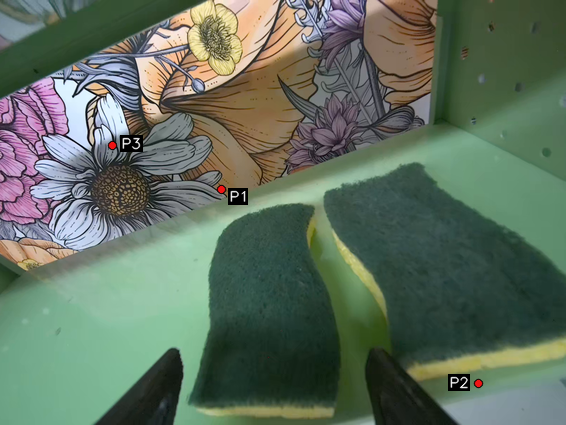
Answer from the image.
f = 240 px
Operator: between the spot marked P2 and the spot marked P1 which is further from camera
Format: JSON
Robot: {"estimate": "spot marked P1"}
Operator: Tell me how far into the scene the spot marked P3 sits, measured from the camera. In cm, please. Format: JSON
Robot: {"estimate_cm": 32.6}
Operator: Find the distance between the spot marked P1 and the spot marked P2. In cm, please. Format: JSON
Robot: {"estimate_cm": 34.9}
